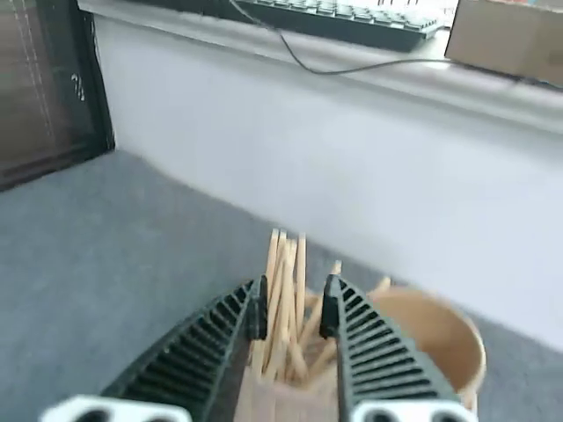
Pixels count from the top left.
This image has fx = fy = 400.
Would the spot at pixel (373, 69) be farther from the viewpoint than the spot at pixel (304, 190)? No
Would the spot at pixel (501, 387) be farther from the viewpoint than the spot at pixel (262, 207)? No
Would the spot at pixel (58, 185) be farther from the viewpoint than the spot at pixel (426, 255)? Yes
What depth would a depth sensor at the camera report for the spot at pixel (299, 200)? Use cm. 54.4
